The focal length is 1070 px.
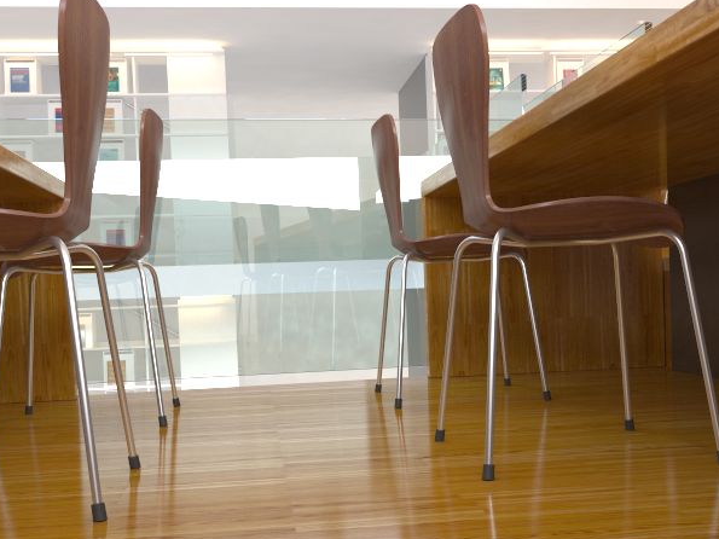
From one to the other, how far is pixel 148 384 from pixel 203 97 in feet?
7.97

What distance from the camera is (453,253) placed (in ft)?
8.55

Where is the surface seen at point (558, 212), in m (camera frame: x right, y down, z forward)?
(0.29, -0.08, 1.57)

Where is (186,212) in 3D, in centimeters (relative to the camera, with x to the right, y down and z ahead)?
(-51, -17, 321)

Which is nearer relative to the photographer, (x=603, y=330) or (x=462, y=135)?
(x=462, y=135)

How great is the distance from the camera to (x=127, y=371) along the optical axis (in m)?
3.17

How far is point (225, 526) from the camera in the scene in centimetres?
129

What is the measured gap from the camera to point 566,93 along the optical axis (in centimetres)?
178

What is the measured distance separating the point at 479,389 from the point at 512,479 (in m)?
1.34

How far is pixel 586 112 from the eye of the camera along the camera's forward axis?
1763mm

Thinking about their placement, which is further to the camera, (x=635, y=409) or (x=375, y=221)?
(x=375, y=221)

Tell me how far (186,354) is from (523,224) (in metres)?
1.79

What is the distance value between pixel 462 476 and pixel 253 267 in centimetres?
178

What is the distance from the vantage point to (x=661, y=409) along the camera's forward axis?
226cm

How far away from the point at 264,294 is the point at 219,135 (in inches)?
19.2

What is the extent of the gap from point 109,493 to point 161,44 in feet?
25.7

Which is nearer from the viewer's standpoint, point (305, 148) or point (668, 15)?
point (305, 148)

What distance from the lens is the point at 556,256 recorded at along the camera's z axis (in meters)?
3.32

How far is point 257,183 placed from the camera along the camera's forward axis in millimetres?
3253

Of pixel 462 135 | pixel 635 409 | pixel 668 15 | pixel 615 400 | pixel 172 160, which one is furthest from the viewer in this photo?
pixel 668 15

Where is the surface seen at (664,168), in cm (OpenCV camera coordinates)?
(77, -25, 268)

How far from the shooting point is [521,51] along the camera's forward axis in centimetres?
918

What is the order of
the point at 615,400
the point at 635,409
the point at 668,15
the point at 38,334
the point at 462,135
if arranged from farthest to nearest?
1. the point at 668,15
2. the point at 38,334
3. the point at 615,400
4. the point at 635,409
5. the point at 462,135
